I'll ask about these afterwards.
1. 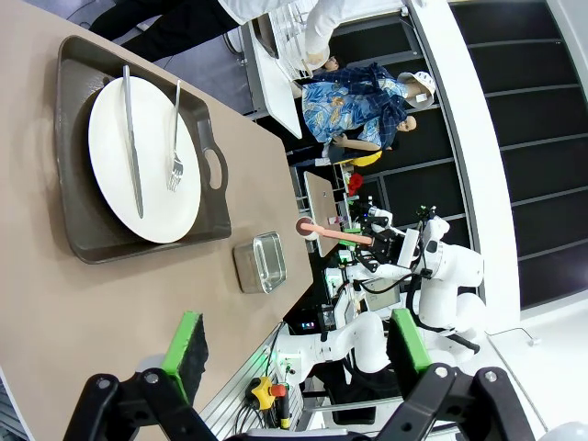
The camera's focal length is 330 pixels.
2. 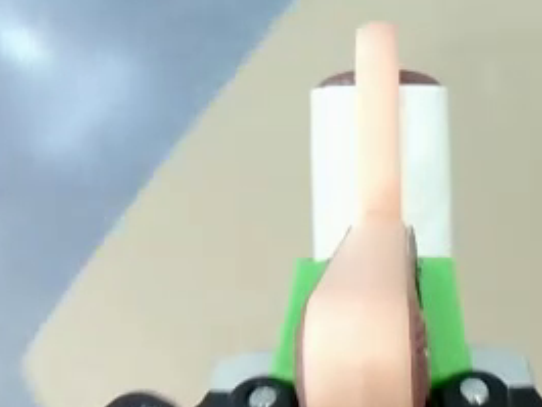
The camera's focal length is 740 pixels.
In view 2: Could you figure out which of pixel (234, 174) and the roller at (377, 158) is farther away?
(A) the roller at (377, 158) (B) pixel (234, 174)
(B) pixel (234, 174)
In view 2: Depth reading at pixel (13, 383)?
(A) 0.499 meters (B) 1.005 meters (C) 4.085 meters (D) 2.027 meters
(D) 2.027 meters
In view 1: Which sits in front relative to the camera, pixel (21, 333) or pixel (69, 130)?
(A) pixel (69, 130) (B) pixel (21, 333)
(B) pixel (21, 333)
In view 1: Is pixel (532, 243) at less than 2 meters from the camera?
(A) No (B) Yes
(A) No
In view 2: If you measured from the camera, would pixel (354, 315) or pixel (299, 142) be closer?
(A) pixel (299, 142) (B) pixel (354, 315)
(B) pixel (354, 315)
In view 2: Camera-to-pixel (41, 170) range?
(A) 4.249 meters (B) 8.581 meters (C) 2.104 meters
(C) 2.104 meters
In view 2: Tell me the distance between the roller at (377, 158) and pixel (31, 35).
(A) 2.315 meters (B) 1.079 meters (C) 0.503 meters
(A) 2.315 meters
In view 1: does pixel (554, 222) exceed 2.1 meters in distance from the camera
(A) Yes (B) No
(A) Yes
